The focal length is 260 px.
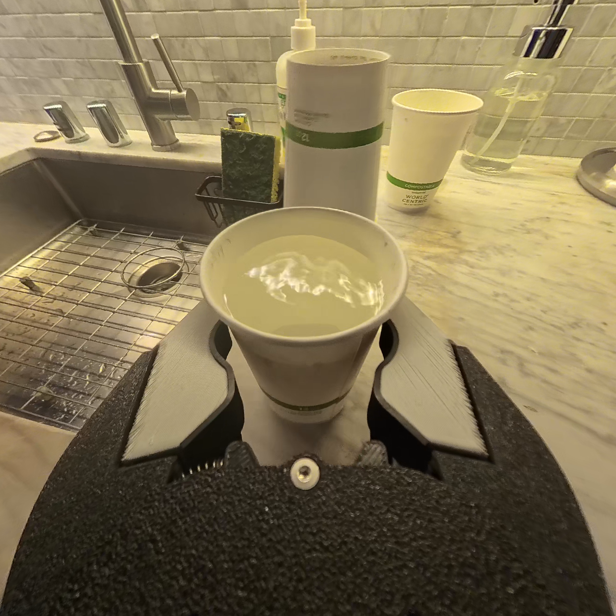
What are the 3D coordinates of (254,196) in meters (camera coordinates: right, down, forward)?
(-0.091, -0.190, 0.440)

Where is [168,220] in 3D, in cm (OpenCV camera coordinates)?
(-31.2, -19.6, 57.9)

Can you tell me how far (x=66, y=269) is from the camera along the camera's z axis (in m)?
0.535

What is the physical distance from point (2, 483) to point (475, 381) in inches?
10.28

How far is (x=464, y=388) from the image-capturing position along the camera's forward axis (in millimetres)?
74

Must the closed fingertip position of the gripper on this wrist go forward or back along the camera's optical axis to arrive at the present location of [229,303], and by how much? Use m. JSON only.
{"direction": "back", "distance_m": 0.041}

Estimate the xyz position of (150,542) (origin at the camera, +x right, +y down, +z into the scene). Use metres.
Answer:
(-0.026, 0.039, 0.043)

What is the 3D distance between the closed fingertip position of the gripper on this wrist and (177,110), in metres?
0.470

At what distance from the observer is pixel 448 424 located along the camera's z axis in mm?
65

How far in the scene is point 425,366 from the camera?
82 mm

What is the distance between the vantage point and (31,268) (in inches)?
20.70

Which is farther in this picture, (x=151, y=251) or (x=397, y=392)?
(x=151, y=251)

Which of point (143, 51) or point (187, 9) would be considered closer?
point (187, 9)

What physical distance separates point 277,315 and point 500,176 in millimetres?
458

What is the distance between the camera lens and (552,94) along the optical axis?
1.236 feet

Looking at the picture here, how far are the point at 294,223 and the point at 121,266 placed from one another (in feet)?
1.835

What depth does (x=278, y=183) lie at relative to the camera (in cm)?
44.0

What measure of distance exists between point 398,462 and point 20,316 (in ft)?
2.170

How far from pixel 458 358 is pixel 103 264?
677 millimetres

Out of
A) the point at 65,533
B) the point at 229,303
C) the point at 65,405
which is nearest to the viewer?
the point at 65,533

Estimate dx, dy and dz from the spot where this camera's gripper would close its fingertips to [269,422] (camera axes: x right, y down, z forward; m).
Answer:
(-0.026, 0.092, 0.023)

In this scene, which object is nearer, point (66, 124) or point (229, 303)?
point (229, 303)

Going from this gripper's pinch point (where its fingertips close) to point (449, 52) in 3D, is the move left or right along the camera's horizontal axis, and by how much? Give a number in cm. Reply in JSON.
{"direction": "right", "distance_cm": 20.3}

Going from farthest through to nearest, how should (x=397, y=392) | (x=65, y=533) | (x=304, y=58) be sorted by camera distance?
1. (x=304, y=58)
2. (x=397, y=392)
3. (x=65, y=533)

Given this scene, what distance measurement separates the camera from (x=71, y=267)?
21.24 inches

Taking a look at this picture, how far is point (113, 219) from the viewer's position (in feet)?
2.016

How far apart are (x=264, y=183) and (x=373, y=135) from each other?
0.983ft
